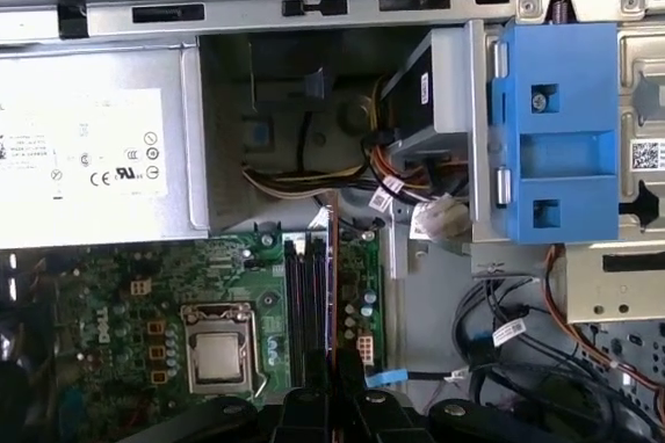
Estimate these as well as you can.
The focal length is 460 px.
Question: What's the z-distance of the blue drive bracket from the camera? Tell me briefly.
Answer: Looks like 17.8 centimetres.

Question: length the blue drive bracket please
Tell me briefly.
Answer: 8.1 centimetres, roughly.

